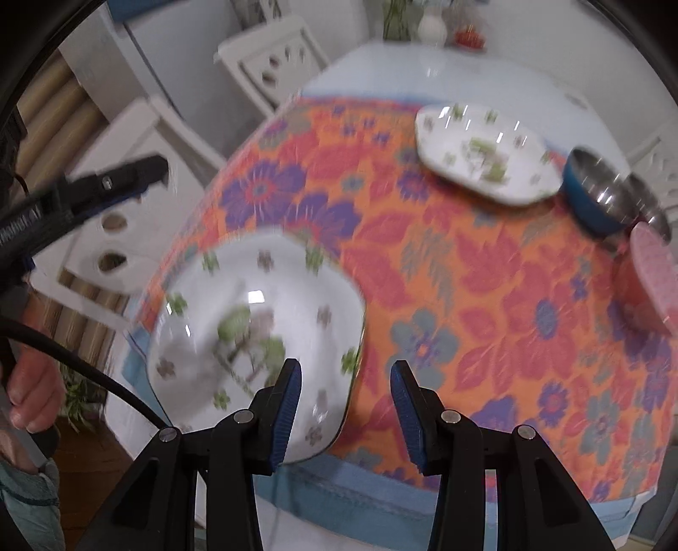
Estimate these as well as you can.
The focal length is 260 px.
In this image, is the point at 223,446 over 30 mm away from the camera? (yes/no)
Yes.
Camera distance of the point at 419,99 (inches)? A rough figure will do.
13 in.
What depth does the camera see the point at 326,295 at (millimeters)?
193 mm.
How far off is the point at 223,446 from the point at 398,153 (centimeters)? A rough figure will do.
33 cm.
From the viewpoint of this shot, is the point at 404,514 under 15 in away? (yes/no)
Yes.
